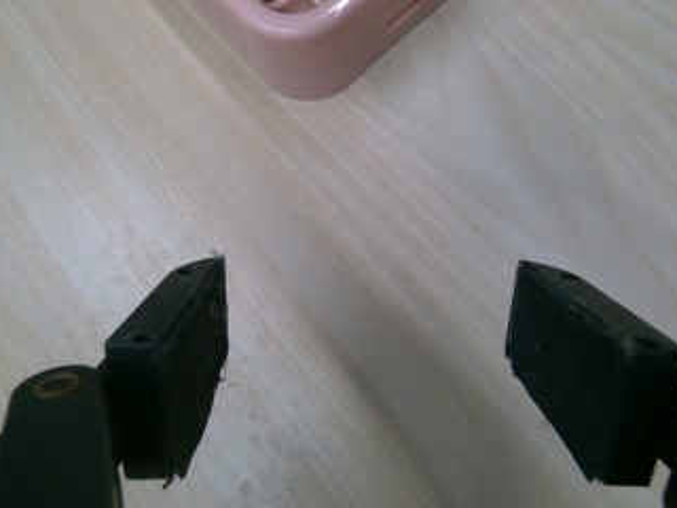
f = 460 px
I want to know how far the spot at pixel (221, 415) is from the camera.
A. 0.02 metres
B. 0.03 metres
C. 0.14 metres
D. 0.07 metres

C. 0.14 metres

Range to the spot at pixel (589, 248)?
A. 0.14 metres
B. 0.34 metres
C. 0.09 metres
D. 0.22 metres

A. 0.14 metres

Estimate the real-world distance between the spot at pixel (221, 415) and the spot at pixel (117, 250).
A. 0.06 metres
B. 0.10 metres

A. 0.06 metres

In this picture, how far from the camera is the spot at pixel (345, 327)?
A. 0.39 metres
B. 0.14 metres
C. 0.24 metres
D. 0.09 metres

B. 0.14 metres

